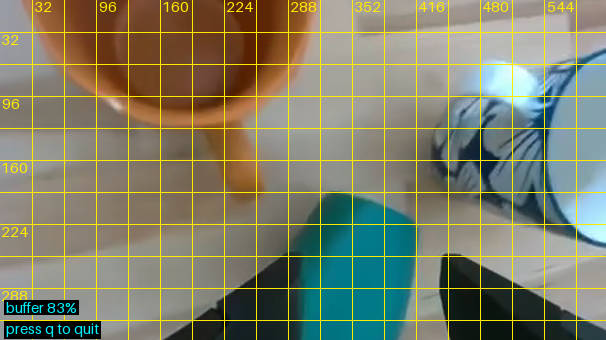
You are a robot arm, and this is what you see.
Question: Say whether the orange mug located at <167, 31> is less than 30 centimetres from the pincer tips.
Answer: yes

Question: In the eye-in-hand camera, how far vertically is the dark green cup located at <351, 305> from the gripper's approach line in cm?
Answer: 5.4 down

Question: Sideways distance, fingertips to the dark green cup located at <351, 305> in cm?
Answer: 0.3 to the left

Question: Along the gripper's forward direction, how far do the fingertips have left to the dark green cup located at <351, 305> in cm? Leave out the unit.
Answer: 6.5

